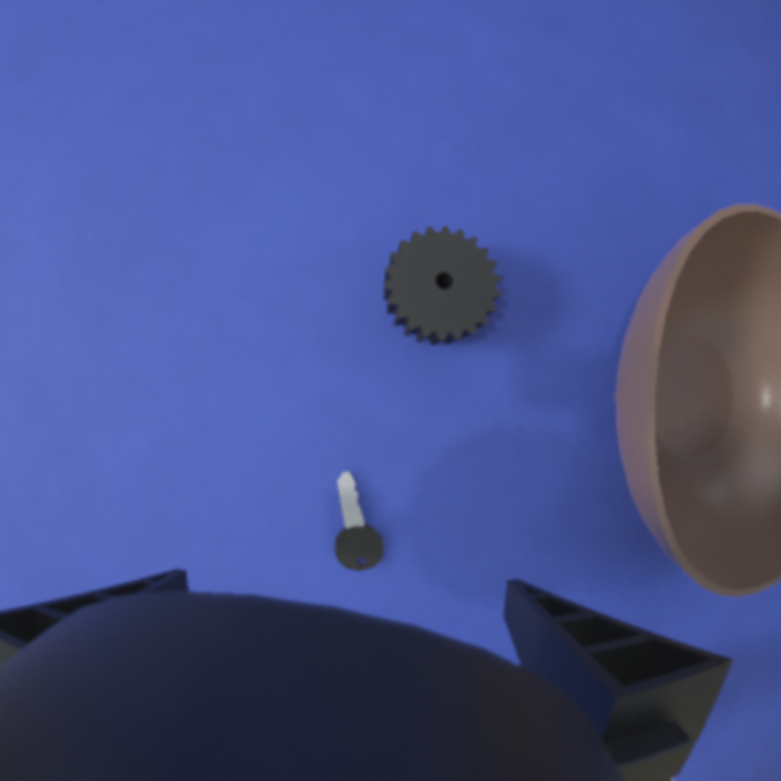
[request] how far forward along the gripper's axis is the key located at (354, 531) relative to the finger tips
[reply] 3.0 in
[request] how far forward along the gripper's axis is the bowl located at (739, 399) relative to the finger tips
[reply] 3.2 in
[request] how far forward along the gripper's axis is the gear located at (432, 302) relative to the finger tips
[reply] 2.3 in
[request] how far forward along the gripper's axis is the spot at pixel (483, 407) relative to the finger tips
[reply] 3.2 in
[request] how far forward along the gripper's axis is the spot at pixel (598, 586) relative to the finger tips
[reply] 3.3 in
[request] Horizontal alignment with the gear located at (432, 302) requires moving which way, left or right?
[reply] right
